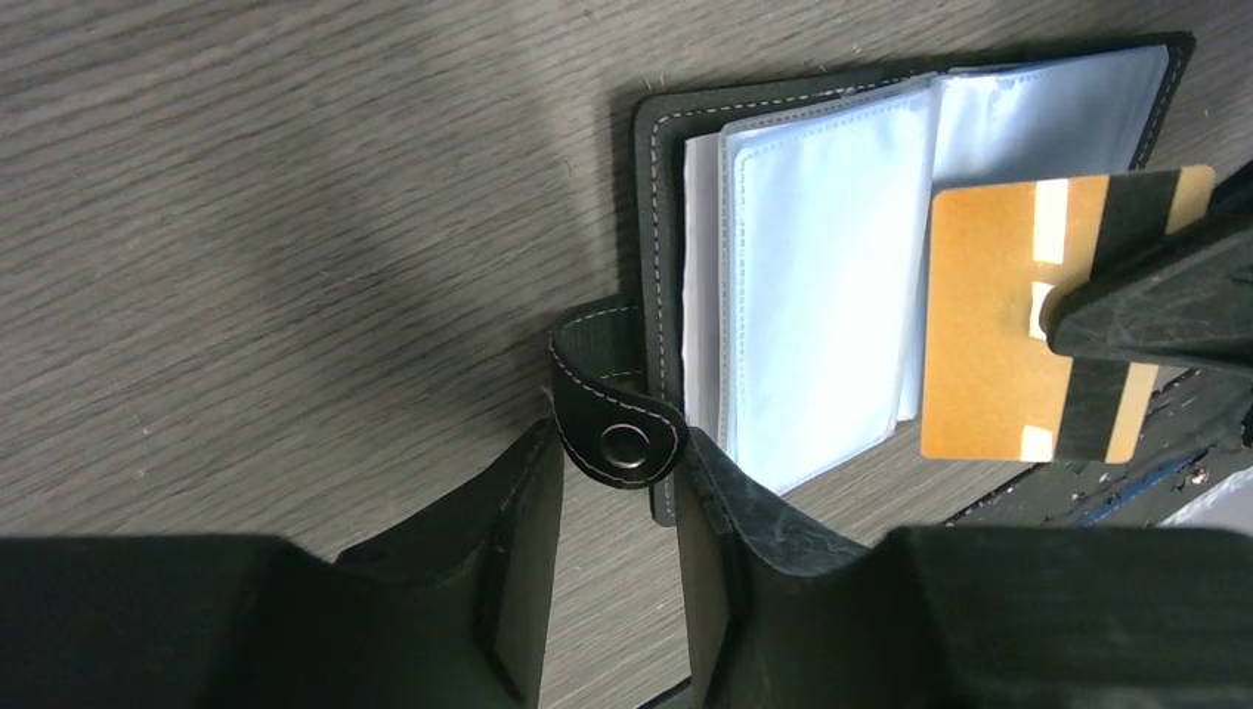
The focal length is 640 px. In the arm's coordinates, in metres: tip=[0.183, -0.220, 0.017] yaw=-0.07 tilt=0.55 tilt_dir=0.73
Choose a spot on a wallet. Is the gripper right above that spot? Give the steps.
Wallet: pixel (890, 132)
Where the gripper would land: (612, 434)
Error right in the picture ≈ 0.063 m
Error up in the picture ≈ 0.066 m
Picture right, in the arm's axes = (cos(yaw), sin(yaw)) = (cos(-0.07), sin(-0.07)) = (0.998, -0.070)
Picture up, in the arm's axes = (-sin(yaw), cos(yaw)) = (0.070, 0.998)
Move = error right · picture right + error up · picture up = 0.063 · (0.998, -0.070) + 0.066 · (0.070, 0.998) = (0.067, 0.061) m
New position = tip + move = (0.183, -0.220) + (0.067, 0.061) = (0.250, -0.159) m
Length of the move = √(0.067² + 0.061²) = 0.091 m
Lined up (within 0.02 m)? 0.091 ≥ 0.02, so no
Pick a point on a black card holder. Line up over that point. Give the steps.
Black card holder: pixel (615, 340)
Where the gripper would land: (612, 434)
Error right in the picture ≈ 0.002 m
Error up in the picture ≈ 0.022 m
Picture right, in the arm's axes = (cos(yaw), sin(yaw)) = (cos(-0.07), sin(-0.07)) = (0.998, -0.070)
Picture up, in the arm's axes = (-sin(yaw), cos(yaw)) = (0.070, 0.998)
Move = error right · picture right + error up · picture up = 0.002 · (0.998, -0.070) + 0.022 · (0.070, 0.998) = (0.004, 0.022) m
New position = tip + move = (0.183, -0.220) + (0.004, 0.022) = (0.187, -0.198) m
Length of the move = √(0.004² + 0.022²) = 0.022 m
Already lined up (within 0.02 m)? 0.022 ≥ 0.02, so no
